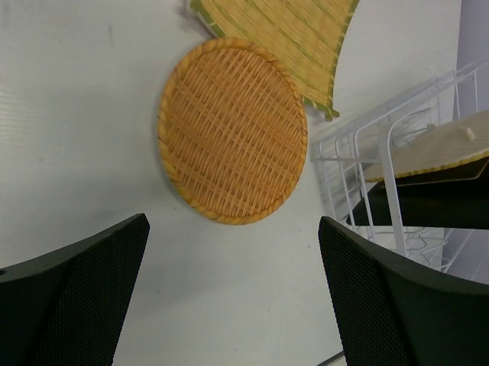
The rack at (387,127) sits 8.0 inches from the gripper's fingertips.
